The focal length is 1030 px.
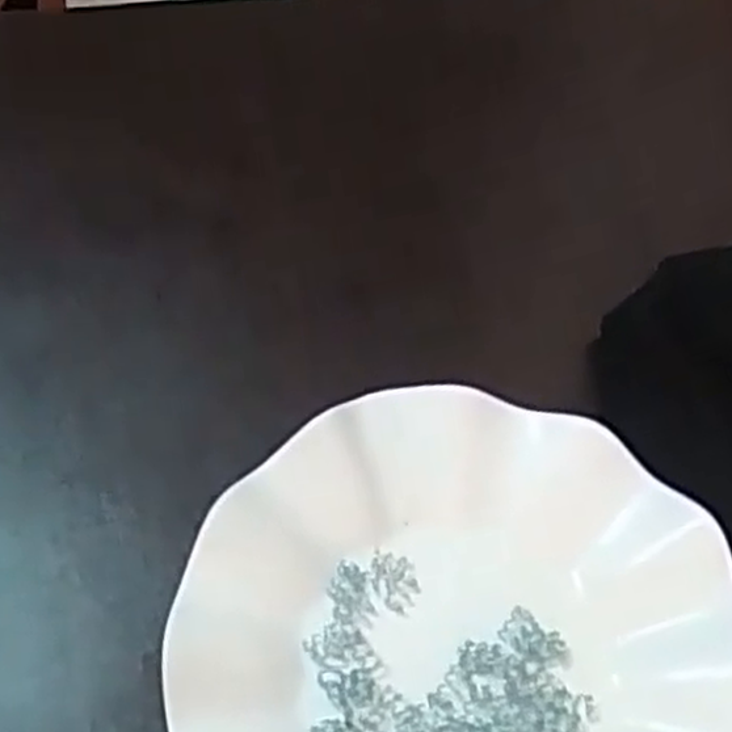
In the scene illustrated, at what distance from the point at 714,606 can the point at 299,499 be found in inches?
5.52

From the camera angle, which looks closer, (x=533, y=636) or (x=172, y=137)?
(x=533, y=636)

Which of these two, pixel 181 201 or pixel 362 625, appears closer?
pixel 362 625

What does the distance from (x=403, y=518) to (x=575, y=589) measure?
2.45 inches

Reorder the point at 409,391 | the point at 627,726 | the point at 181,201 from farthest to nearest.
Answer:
1. the point at 181,201
2. the point at 409,391
3. the point at 627,726

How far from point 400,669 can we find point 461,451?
0.078 meters

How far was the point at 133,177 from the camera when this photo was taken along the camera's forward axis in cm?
44.2

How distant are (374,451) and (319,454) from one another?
0.020 meters

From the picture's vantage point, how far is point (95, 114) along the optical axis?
0.447 meters

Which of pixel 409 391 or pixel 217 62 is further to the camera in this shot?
pixel 217 62

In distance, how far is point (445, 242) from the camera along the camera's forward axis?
0.430 metres

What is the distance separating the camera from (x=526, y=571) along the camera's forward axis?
35.3cm

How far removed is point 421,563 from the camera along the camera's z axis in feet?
1.164

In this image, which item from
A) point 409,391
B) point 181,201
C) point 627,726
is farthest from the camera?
point 181,201

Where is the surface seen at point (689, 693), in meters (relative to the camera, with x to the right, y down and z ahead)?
(0.102, 0.104, 0.333)

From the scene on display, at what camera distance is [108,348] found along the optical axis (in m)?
0.395

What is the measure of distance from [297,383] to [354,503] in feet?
0.188

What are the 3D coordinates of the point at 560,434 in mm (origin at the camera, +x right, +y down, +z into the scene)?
(68, 24, 367)

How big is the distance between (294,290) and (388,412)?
0.076 m

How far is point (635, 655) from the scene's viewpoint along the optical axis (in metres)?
0.341

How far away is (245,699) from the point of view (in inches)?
12.63

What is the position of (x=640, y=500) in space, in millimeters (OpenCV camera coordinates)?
(94, 46, 360)

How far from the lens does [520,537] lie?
359mm
